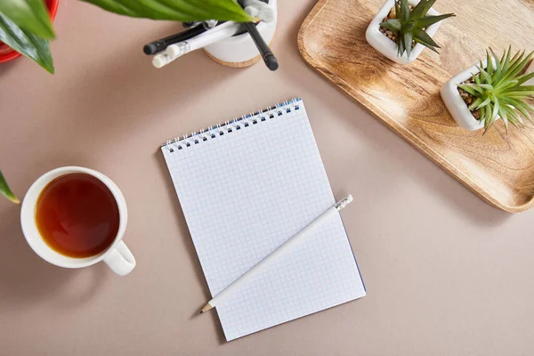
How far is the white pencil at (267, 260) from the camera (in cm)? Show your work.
Opposite edges: (200, 313), (352, 195)
Physical size across the view ≈ 27.3 cm
Size in pixels = sqrt((352 - 200)^2 + (313 - 195)^2) = 192 px
Focal length ≈ 460 px
Depth = focal length * physical size / size in pixels = 460 * 27.3 / 192 = 65.4 cm
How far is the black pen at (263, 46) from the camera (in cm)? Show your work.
Opposite edges: (249, 22), (275, 70)
Physical size across the view ≈ 5.6 cm
Size in pixels = sqrt((275 - 249)^2 + (70 - 22)^2) = 55 px
Depth = focal length * physical size / size in pixels = 460 * 5.6 / 55 = 46.8 cm
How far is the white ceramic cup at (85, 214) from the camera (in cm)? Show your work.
Opposite edges: (20, 220), (127, 220)
Physical size across the view ≈ 13.7 cm
Size in pixels = 127 - 20 = 107 px
Depth = focal length * physical size / size in pixels = 460 * 13.7 / 107 = 58.9 cm
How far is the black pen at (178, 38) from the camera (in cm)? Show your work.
Opposite edges: (143, 52), (205, 29)
Physical size across the view ≈ 7.1 cm
Size in pixels = sqrt((205 - 143)^2 + (52 - 29)^2) = 66 px
Depth = focal length * physical size / size in pixels = 460 * 7.1 / 66 = 49.5 cm
